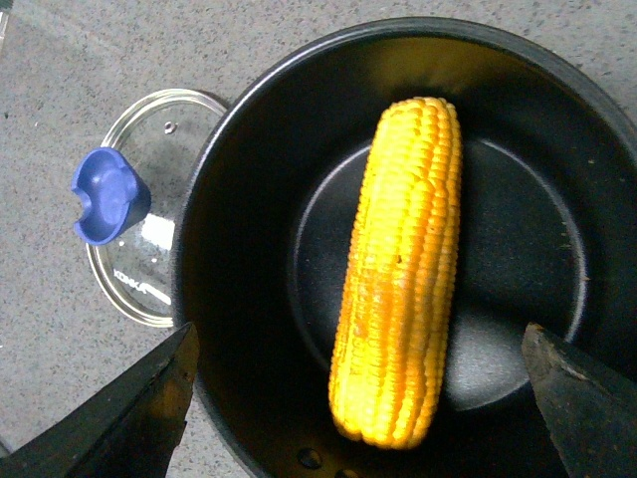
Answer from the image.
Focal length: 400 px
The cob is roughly 48 millimetres across.
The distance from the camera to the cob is 166 millimetres.
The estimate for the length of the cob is 153 millimetres.
